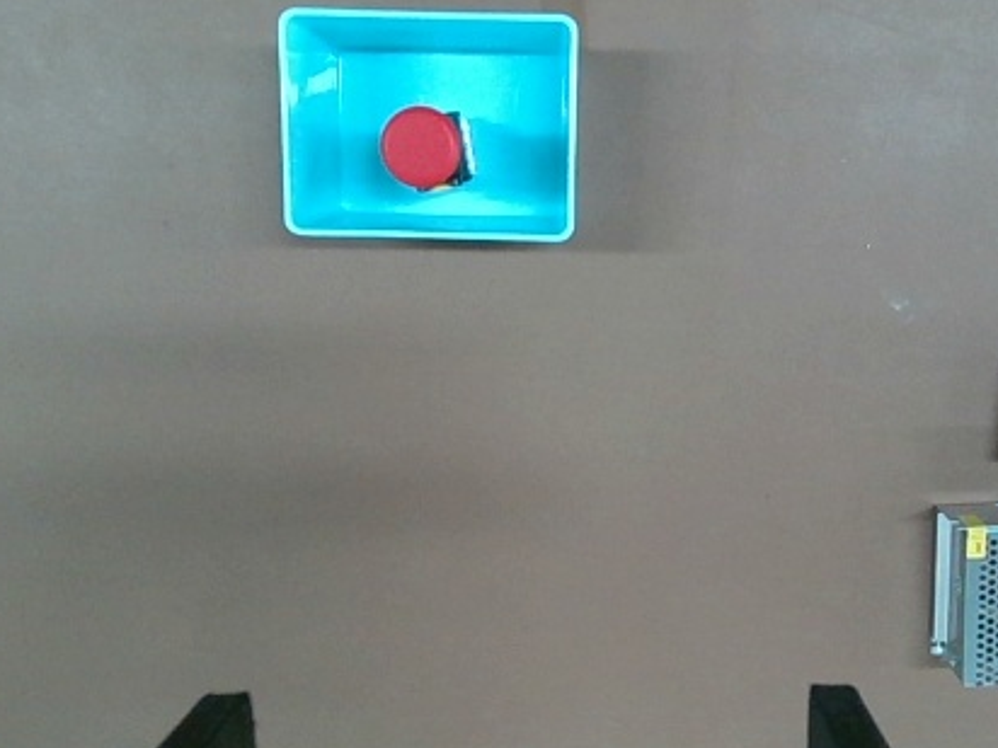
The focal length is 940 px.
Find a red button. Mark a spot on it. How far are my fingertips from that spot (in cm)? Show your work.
Where the fingertips would meet: at (537, 711), depth ≈ 16.4 cm
Red button: at (425, 146), depth ≈ 45.5 cm
Forward = object depth - fingertip depth = 45.5 - 16.4 = 29.1 cm
Right of the fingertips ≈ -7.3 cm
Down from the fingertips ≈ -16.4 cm
Total distance = √(forward² + right² + down²) = √(29.1² + (-7.3)² + (-16.4)²) = 34.2 cm
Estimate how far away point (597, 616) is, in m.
0.583
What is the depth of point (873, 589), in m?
0.579
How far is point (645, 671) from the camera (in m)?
0.590
